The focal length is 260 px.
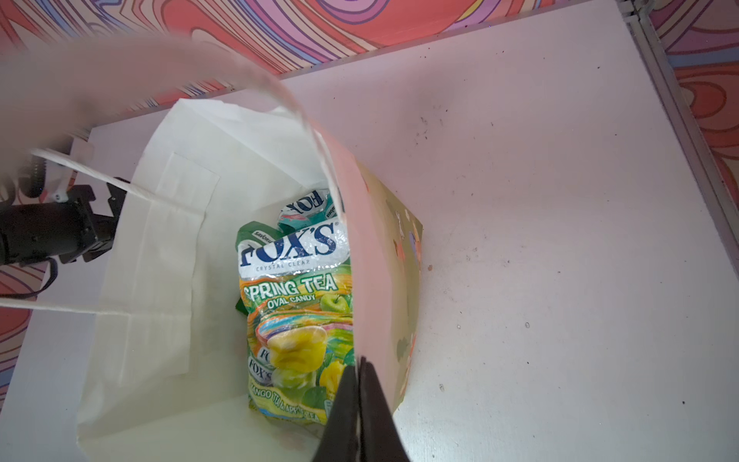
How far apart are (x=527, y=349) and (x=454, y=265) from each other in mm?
120

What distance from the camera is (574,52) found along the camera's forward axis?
39.2 centimetres

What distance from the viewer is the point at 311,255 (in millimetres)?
172

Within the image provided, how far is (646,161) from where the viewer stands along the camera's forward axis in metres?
0.326

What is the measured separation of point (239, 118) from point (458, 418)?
1.205 ft

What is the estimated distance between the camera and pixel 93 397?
0.506ft

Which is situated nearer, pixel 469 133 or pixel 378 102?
pixel 469 133

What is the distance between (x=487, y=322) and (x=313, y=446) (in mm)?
236

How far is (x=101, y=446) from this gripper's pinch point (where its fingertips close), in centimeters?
16.2

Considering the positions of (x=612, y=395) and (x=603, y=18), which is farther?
(x=603, y=18)

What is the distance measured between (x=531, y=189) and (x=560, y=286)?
0.122 m

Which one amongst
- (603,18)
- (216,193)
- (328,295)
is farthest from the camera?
(603,18)

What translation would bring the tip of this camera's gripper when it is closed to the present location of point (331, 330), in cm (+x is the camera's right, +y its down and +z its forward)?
(-1.4, 1.2, 7.6)

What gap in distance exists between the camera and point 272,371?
0.185 meters

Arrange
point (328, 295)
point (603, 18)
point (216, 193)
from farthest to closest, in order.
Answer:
point (603, 18)
point (216, 193)
point (328, 295)

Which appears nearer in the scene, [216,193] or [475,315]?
[216,193]

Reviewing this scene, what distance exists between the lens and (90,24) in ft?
1.563

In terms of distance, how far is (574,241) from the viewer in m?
0.321

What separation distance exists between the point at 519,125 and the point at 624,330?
272 mm

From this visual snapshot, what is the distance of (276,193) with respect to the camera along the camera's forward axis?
264 millimetres

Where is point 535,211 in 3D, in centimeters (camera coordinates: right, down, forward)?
(24.1, -2.2, 34.2)

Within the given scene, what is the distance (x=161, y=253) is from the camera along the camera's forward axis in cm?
20.1

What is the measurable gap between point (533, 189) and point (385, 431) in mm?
385

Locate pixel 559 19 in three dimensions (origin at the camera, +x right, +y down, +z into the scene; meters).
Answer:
(0.329, -0.317, 0.414)

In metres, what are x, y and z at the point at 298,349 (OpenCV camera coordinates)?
(-0.038, 0.077, 0.178)

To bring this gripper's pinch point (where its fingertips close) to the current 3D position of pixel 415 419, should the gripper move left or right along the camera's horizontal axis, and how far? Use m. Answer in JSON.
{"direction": "right", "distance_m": 0.075}

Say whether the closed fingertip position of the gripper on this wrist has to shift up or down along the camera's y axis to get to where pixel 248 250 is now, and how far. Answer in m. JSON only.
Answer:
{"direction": "up", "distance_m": 0.037}
